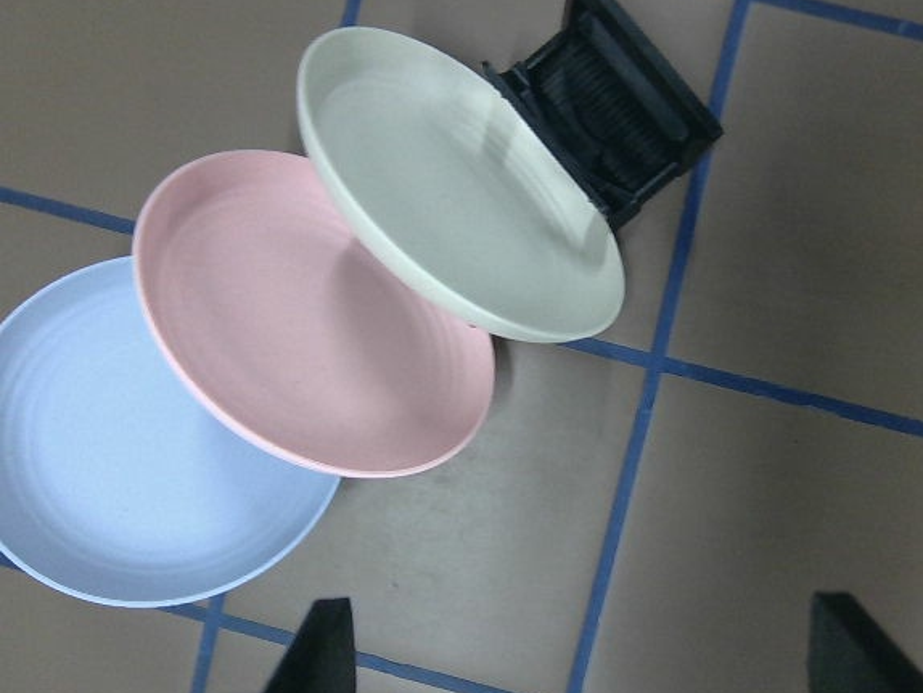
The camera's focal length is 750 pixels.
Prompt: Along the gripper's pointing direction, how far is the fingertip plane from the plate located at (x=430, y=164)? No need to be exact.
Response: Approx. 26cm

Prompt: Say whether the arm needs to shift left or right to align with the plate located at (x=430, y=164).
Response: Left

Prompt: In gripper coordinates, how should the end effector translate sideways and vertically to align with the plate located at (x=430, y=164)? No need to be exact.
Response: Left 6cm and up 13cm

